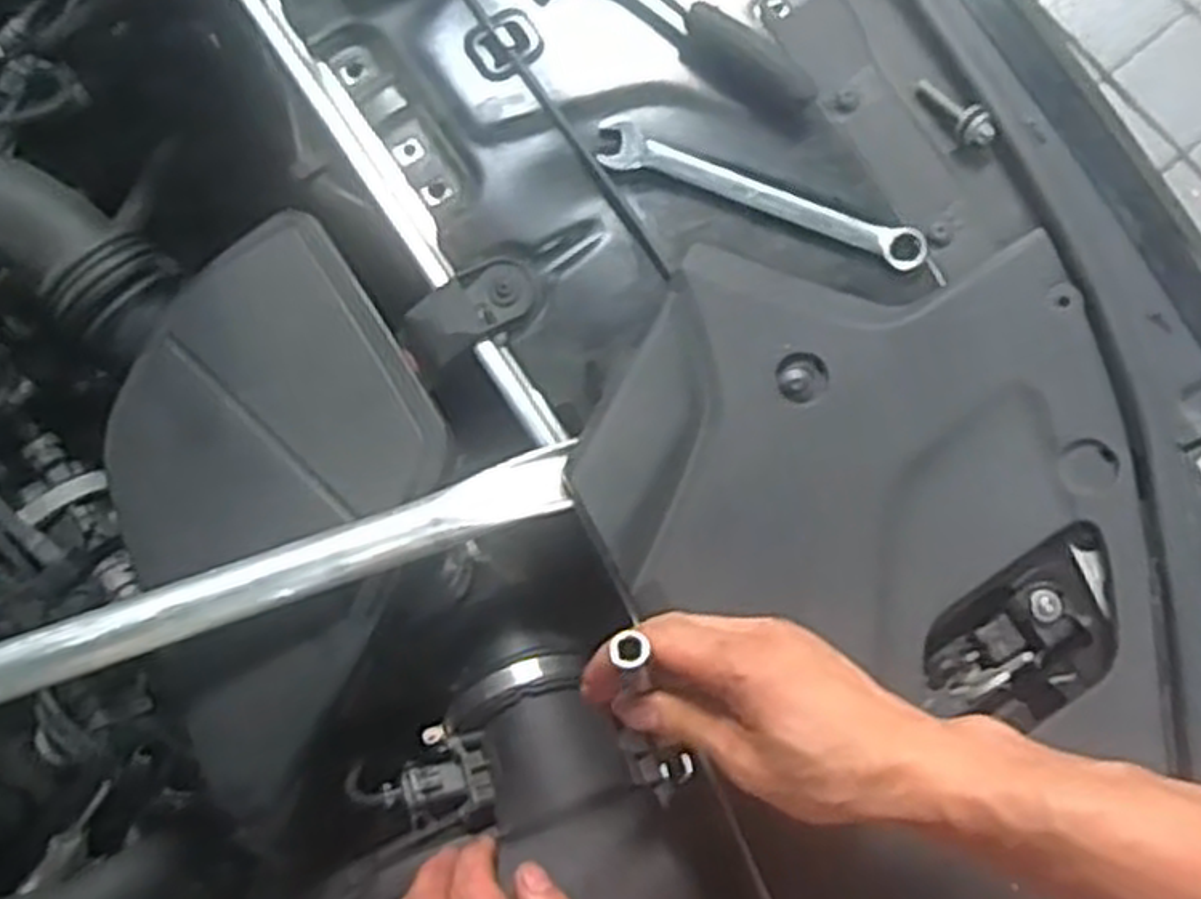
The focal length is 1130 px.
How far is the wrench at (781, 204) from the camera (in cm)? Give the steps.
Opposite edges: (596, 137), (928, 256)
True size across the line of sight ≈ 20.7 cm
Size in pixels = √((928 − 596)² + (256 − 137)²) = 353 px
Depth = focal length × true size ÷ size in pixels = 1130 × 20.7 ÷ 353 = 66.3 cm
